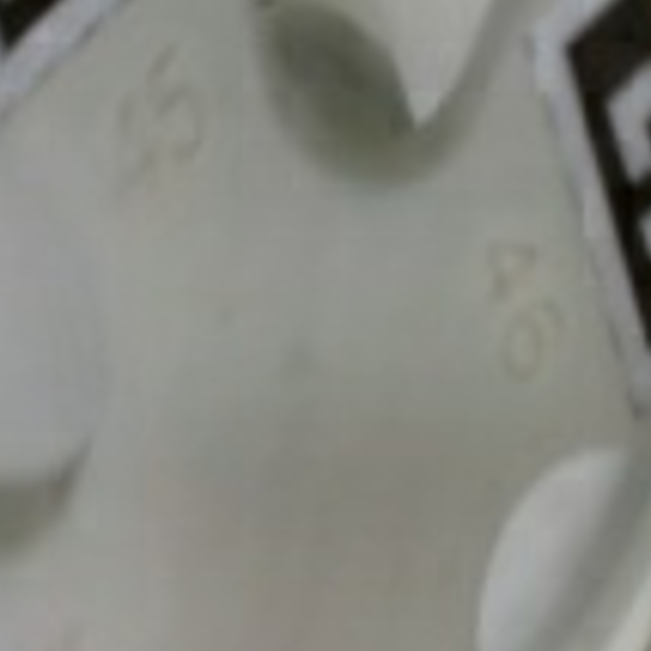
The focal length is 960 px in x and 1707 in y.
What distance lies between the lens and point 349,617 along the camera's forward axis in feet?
0.326

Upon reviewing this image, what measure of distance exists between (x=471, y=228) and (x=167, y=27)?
31 millimetres

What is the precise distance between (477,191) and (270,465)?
0.084ft

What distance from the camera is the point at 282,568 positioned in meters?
0.098

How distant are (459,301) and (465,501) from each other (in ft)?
0.040

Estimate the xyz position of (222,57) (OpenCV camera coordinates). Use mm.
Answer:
(-10, -14, 89)

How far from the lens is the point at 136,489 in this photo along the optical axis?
97 mm

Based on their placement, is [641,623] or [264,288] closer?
[264,288]

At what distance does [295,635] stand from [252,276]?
0.022m

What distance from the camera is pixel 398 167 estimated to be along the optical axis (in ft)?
0.301

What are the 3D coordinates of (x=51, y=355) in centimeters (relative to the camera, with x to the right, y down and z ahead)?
(-6.0, 0.4, 21.1)

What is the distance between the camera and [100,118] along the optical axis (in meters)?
0.090

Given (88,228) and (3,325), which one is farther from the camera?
(3,325)

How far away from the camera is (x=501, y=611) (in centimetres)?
22.7

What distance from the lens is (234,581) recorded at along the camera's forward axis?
0.099m

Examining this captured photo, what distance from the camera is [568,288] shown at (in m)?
0.093

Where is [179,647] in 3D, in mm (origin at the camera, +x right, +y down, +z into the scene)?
(-15, 19, 100)

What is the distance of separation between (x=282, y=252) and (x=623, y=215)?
33 mm

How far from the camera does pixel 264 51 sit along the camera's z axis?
9.0 centimetres

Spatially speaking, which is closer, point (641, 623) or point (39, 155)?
point (39, 155)

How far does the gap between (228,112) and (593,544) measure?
6.14 inches
